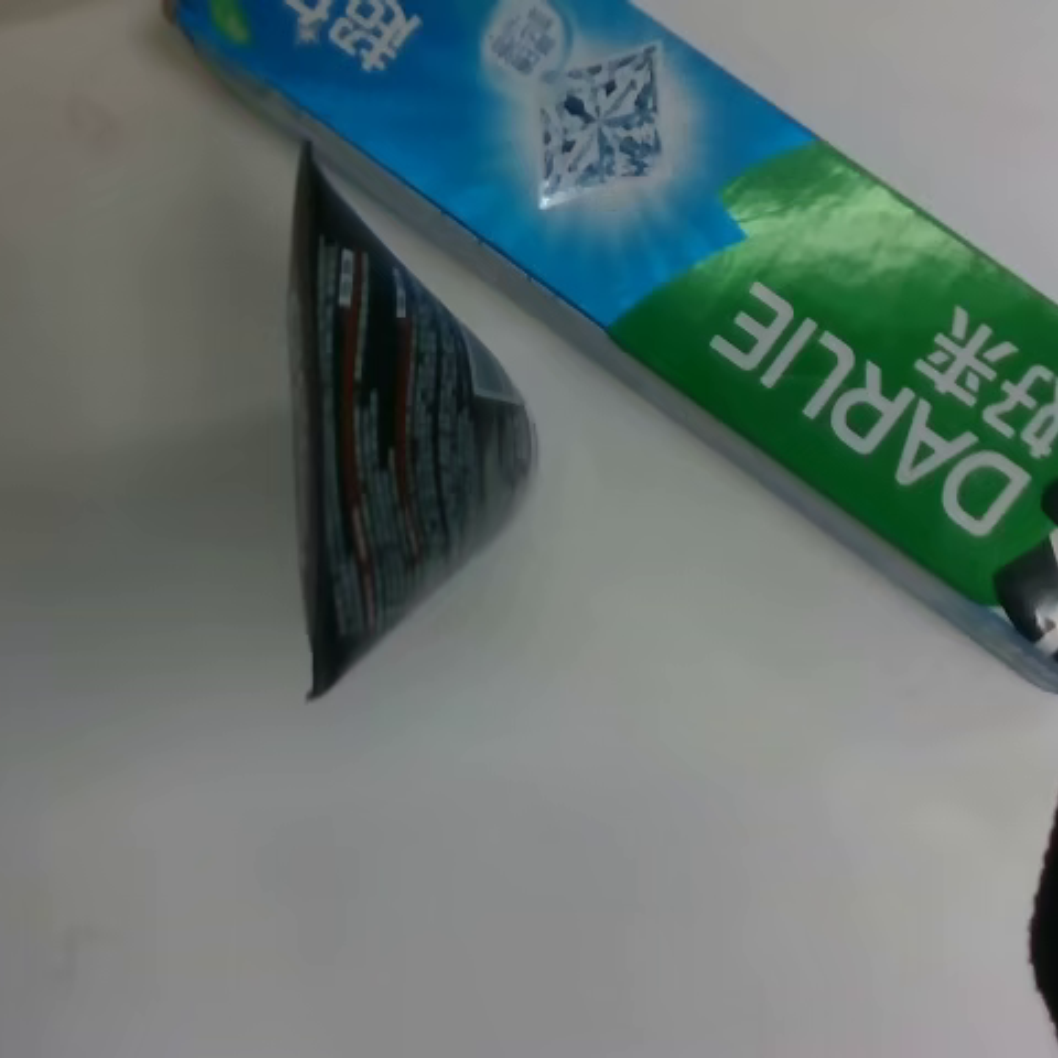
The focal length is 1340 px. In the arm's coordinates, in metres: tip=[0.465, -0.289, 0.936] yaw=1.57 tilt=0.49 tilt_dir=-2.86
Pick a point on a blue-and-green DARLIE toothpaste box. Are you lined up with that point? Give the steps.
Blue-and-green DARLIE toothpaste box: at (977, 441)
Spot straight below the gripper: (588, 721)
Error right in the picture ≈ 0.076 m
Error up in the picture ≈ 0.057 m
Picture right, in the arm's axes = (cos(yaw), sin(yaw)) = (cos(1.57), sin(1.57)) = (0.001, 1.000)
Picture up, in the arm's axes = (-sin(yaw), cos(yaw)) = (-1.000, 0.001)
Move = error right × picture right + error up × picture up = 0.076 × (0.001, 1.000) + 0.057 × (-1.000, 0.001) = (-0.057, 0.076) m
Goal = tip + move = (0.465, -0.289) + (-0.057, 0.076) = (0.408, -0.213) m
Length of the move = √((-0.057)² + 0.076²) = 0.095 m
Lined up (within 0.02 m)? 0.095 ≥ 0.02, so no
